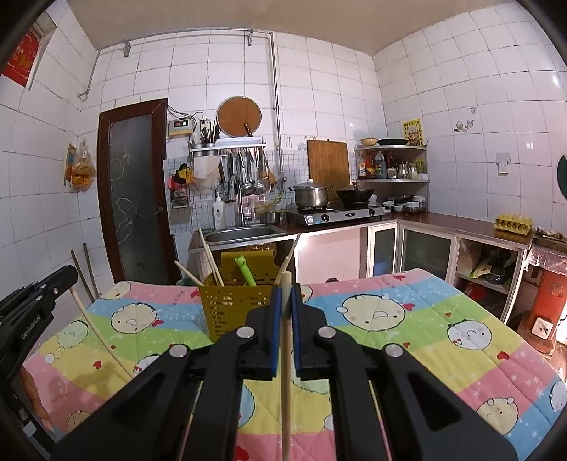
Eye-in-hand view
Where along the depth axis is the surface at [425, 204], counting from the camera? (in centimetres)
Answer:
Approximately 178.9 centimetres.
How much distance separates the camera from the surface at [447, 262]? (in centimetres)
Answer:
Estimated at 116.8 centimetres.
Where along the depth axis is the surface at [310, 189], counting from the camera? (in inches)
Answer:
I'd say 58.3 inches.
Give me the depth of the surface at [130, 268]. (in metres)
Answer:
About 1.495 metres.
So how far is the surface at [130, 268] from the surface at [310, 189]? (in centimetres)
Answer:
About 159.5 centimetres.
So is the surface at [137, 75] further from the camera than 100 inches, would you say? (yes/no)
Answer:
no
